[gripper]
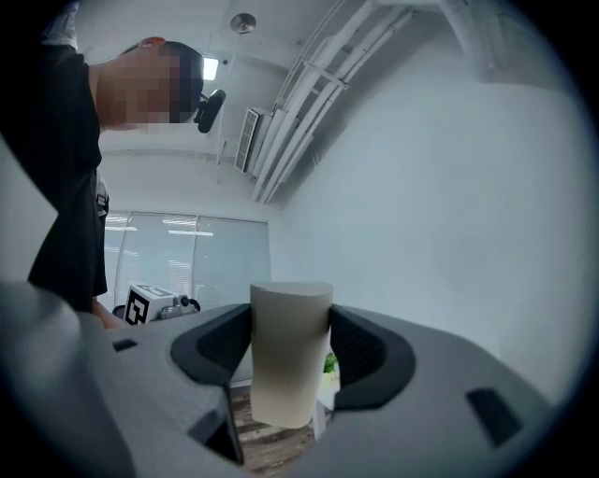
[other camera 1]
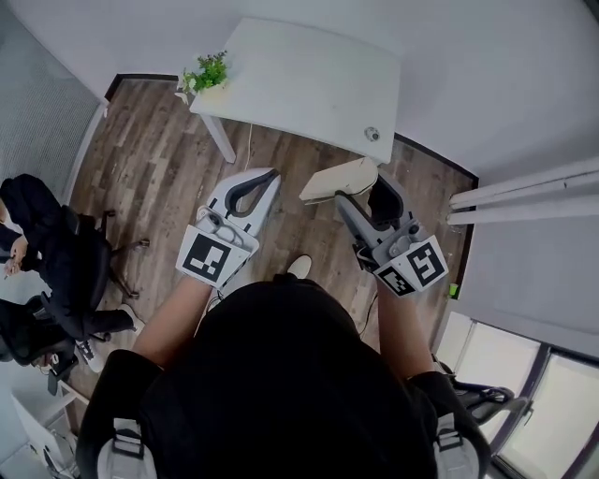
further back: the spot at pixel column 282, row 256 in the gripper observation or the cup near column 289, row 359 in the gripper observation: spot at pixel column 282, row 256 in the gripper observation
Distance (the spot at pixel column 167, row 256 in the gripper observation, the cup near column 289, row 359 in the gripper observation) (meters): 2.1
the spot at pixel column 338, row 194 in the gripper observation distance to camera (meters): 1.2
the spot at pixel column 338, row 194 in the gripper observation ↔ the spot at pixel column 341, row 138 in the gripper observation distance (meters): 0.6
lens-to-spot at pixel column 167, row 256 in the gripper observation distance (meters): 1.4
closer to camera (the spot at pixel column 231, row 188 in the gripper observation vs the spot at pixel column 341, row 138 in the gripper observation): spot at pixel column 341, row 138 in the gripper observation
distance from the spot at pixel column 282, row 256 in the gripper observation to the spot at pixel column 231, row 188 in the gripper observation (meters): 1.4
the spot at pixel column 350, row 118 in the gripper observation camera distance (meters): 1.1
